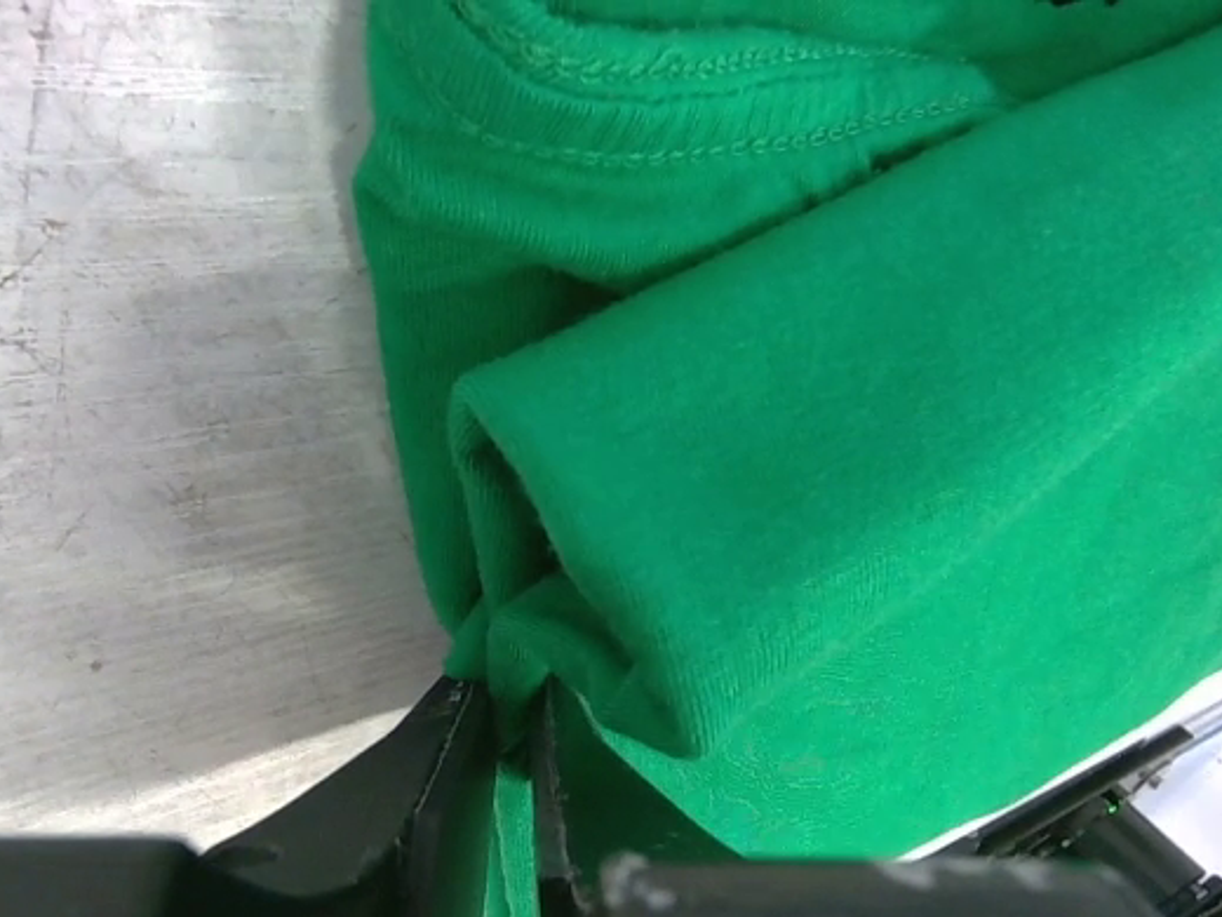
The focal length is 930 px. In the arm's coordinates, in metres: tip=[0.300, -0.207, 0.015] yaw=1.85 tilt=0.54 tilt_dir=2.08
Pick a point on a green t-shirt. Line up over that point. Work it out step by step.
Green t-shirt: pixel (840, 346)
Where the gripper would land: (496, 663)
Gap right in the image ≈ 0.025 m
Gap up in the image ≈ 0.068 m
Image right, in the arm's axes = (cos(yaw), sin(yaw)) = (cos(1.85), sin(1.85)) = (-0.276, 0.961)
Image up, in the arm's axes = (-sin(yaw), cos(yaw)) = (-0.961, -0.276)
Move = gap right · image right + gap up · image up = 0.025 · (-0.276, 0.961) + 0.068 · (-0.961, -0.276) = (-0.072, 0.005) m
Target = tip + move = (0.300, -0.207) + (-0.072, 0.005) = (0.228, -0.202) m
Distance to move = √((-0.072)² + 0.005²) = 0.072 m
Lined up already (within 0.02 m)? 0.072 ≥ 0.02, so no
